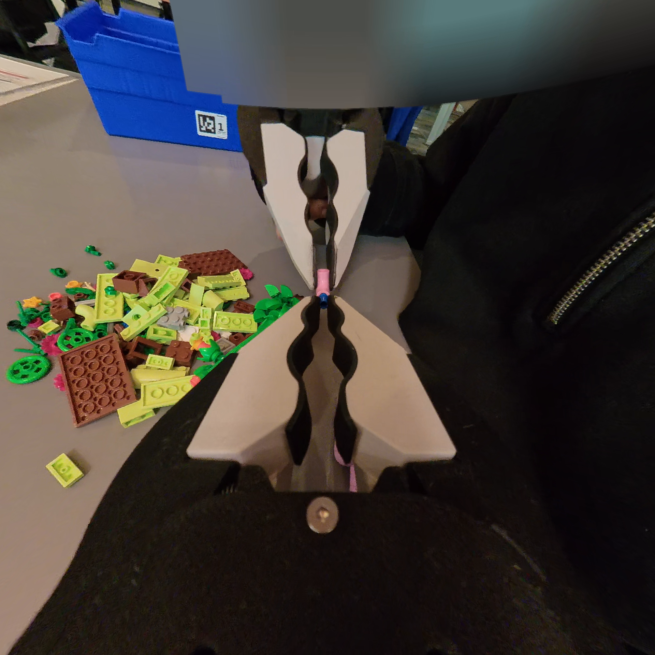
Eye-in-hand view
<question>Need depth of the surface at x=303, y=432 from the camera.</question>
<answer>approximately 2.8 inches</answer>
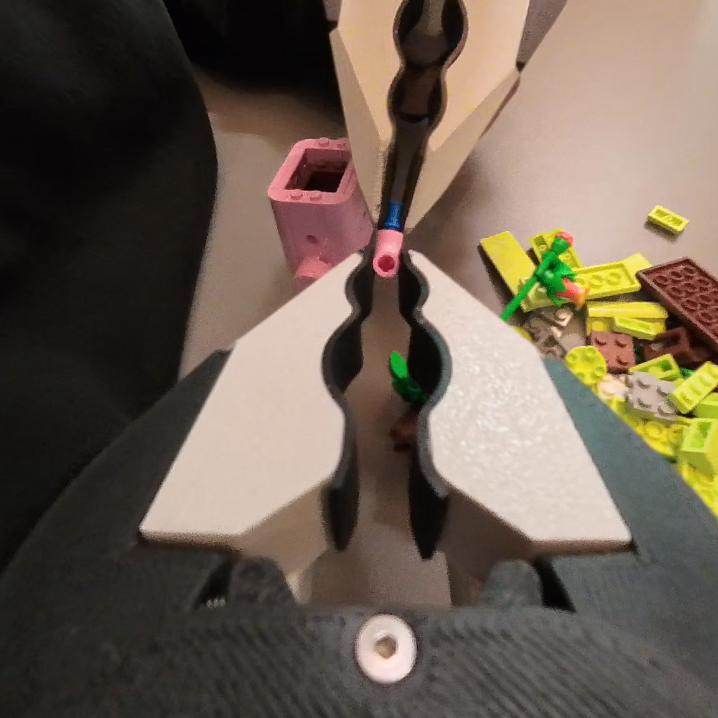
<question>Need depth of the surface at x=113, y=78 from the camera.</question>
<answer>approximately 8.3 inches</answer>
